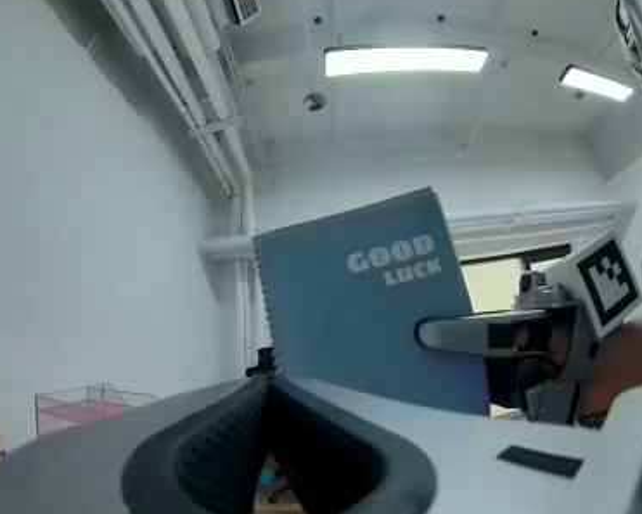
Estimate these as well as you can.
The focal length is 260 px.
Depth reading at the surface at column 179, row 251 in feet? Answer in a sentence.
The depth is 5 ft.
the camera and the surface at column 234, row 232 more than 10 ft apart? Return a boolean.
false
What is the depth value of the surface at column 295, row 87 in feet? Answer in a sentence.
The camera is 6 ft from the surface at column 295, row 87.
